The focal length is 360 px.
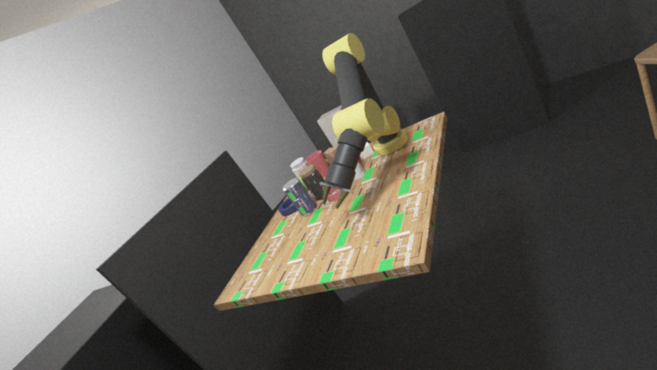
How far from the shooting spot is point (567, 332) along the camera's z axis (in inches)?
52.60

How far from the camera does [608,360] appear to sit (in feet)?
3.928

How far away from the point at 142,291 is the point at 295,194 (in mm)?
627

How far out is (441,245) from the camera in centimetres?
210.5

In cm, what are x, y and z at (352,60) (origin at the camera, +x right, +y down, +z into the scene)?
(7.4, -38.5, 112.6)

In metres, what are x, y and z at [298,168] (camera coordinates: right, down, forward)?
(-0.120, -0.067, 1.466)

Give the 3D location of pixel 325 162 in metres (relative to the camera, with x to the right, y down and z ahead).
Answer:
(-0.013, -0.089, 1.445)

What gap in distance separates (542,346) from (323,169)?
105.0 cm

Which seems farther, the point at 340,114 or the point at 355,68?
the point at 355,68

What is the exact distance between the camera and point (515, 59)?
2.358 m

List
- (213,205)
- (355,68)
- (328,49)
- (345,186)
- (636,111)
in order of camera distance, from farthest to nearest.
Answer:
(636,111) > (213,205) > (328,49) > (355,68) > (345,186)

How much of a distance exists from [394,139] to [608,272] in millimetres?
1023

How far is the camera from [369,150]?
136.8 centimetres

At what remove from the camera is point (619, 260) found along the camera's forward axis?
4.760ft

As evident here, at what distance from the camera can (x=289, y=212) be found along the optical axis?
1327 millimetres

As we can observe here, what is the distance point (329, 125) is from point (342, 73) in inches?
70.55

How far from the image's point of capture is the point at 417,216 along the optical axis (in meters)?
0.875

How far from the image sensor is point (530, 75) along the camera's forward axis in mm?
2386

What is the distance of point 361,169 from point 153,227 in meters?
0.798

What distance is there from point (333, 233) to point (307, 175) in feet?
0.924

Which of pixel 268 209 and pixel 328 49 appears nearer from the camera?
pixel 328 49

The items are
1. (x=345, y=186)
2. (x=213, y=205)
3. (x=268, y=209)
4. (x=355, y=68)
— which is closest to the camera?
(x=345, y=186)
